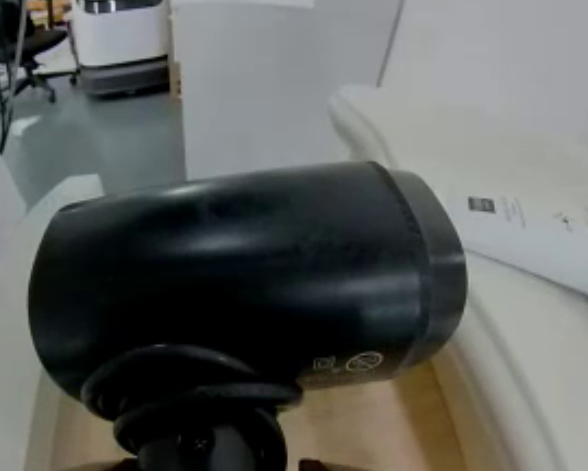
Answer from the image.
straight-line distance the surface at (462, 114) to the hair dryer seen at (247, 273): 0.310 m
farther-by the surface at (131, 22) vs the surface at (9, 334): 1.749 m
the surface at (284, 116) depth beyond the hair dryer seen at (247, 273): 0.987 m
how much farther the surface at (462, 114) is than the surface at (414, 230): 0.211 m
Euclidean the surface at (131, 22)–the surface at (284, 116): 1.606 m
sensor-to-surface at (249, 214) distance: 0.091 m
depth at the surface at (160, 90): 2.193 m
